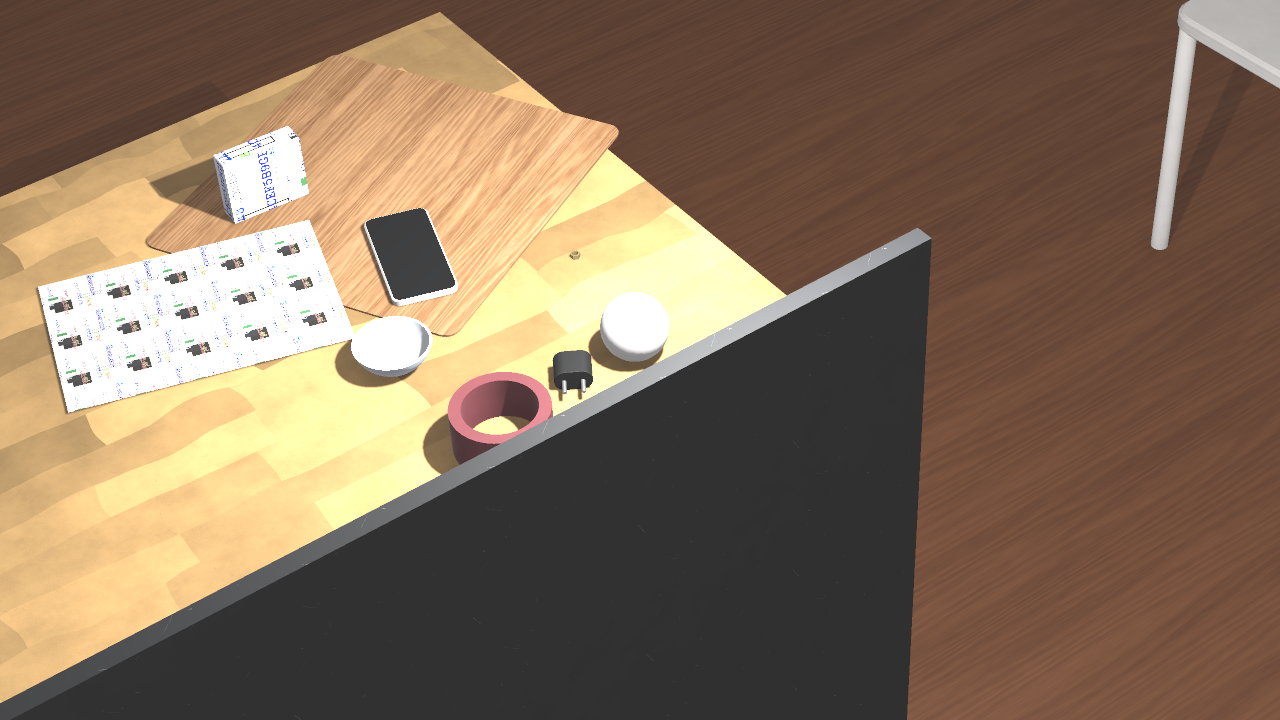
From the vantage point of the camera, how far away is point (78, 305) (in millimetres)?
2424

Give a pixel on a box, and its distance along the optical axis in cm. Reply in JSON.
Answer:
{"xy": [261, 174], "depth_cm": 249.6}

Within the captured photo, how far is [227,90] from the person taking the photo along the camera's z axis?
168.59 inches

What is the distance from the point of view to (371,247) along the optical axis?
246.9cm

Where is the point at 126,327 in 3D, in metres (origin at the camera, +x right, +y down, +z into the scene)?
(-0.535, -0.034, 2.394)

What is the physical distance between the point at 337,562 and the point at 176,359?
548mm

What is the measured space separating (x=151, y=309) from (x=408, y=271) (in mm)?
272

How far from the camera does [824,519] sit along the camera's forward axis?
7.485 feet

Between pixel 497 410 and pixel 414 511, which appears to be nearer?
pixel 414 511

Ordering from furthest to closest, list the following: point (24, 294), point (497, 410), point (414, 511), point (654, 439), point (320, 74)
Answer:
point (320, 74)
point (24, 294)
point (497, 410)
point (654, 439)
point (414, 511)

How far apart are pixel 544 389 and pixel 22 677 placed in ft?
1.82

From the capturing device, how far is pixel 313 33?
441.0cm

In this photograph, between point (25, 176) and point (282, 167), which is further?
point (25, 176)

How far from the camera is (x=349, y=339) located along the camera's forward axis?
2.36 m

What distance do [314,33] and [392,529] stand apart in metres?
2.66

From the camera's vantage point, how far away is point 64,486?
2.23m

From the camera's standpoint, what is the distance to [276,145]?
248.6 centimetres

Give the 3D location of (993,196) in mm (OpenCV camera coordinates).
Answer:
(607, -281, 3945)
